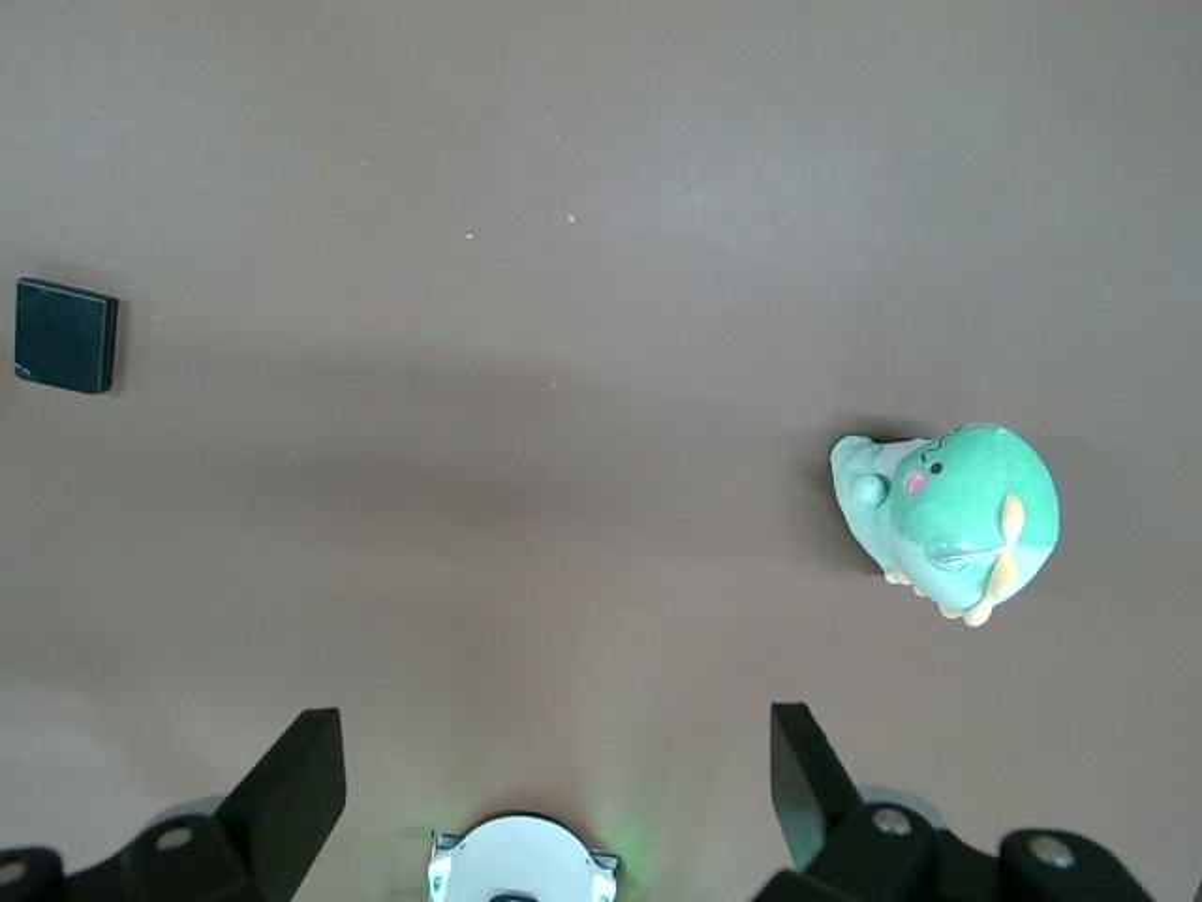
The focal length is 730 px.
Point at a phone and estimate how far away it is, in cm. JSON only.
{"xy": [66, 337], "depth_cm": 58.9}
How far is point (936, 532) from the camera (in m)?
0.46
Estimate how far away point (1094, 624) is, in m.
0.65
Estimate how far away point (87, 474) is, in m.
0.64
